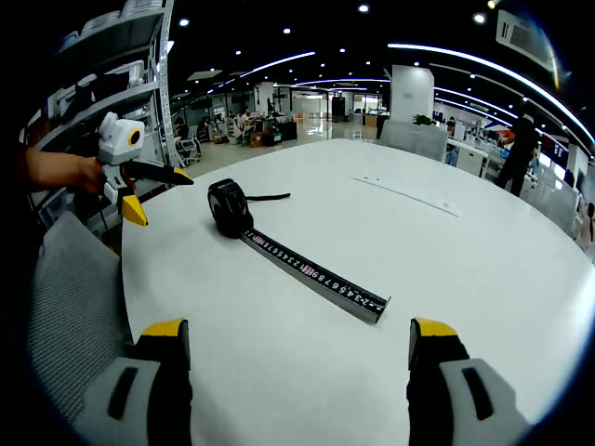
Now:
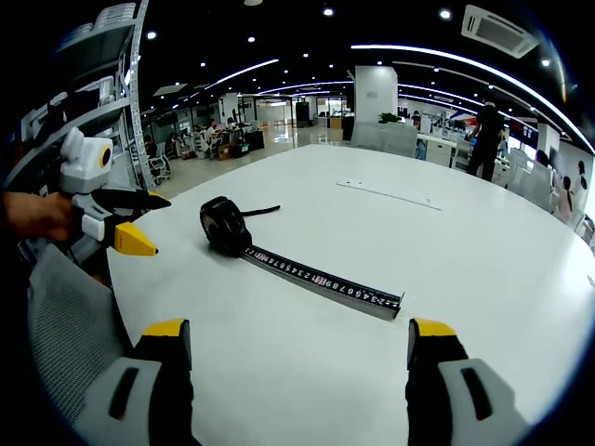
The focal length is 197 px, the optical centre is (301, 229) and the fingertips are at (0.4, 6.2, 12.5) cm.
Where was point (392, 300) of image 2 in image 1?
[377, 303]
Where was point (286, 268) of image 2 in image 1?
[278, 254]
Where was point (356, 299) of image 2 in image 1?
[340, 295]
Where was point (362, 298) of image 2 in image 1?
[345, 295]
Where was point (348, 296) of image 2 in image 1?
[332, 291]
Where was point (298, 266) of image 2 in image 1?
[290, 253]
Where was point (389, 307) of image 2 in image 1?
[372, 309]
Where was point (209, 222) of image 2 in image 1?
[214, 202]
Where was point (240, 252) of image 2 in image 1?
[240, 233]
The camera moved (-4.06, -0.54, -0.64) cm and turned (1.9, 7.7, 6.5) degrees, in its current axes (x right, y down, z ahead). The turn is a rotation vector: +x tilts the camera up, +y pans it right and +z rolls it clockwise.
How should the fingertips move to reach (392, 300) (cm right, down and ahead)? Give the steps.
Match in image 1: (377, 303)
Lens distortion: too large to triangulate
Depth by eye ≈ 19.6 cm
Right of the camera ≈ 10.4 cm
Down from the camera ≈ 8.1 cm
From the fingertips = (right, down, depth) - fingertips = (10.4, 8.1, 19.6) - (0.4, 6.2, 12.5) = (10.0, 1.9, 7.1) cm
If I closed now, would that point be between the fingertips? no
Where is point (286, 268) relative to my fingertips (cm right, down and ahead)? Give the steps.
Match in image 1: (278, 254)
Lens distortion: small
Without the rotation = (278, 254) rotated by (-1.9, -7.7, -6.5) degrees = (254, 265)
Parallax in x = 254 - 286 = -32 px
Pixels from centre = 254 - 301 = -47 px
Depth = (focal length * move right - pixels from centre * move ahead) / parallax = (197 * (-4.06) - (-47) * (-0.64)) / (-32) = (-799.82 - 30.08) / (-32) = -829.9 / (-32) = 25.9 cm
Right of the camera ≈ -1.9 cm
Down from the camera ≈ 5.3 cm
From the fingertips = (right, down, depth) - fingertips = (-1.9, 5.3, 25.9) - (0.4, 6.2, 12.5) = (-2.3, -0.9, 13.4) cm
If I closed now, would that point be between the fingertips? no
